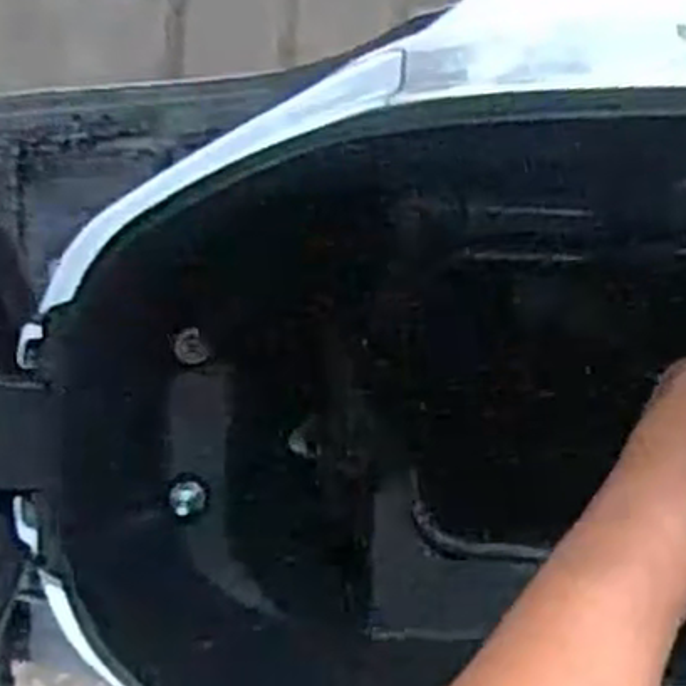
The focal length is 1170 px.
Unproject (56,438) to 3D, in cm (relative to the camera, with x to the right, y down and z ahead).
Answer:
(-14.1, 4.7, 59.5)

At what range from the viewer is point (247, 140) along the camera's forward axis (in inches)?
19.70

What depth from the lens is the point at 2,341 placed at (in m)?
0.569

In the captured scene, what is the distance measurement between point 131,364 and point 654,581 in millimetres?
313

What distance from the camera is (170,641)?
62.7 cm

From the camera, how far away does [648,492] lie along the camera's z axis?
41.3 cm

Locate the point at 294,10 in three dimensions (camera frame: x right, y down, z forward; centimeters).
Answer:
(-4.6, -31.9, 112.0)

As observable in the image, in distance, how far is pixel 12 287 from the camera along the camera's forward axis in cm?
56.9

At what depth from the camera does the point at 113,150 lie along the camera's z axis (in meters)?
0.804

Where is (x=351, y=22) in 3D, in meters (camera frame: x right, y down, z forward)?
(0.009, -0.306, 1.109)

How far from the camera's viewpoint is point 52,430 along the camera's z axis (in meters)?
0.592

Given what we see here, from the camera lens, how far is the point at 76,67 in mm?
1160

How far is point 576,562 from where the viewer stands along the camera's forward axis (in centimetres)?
40.2
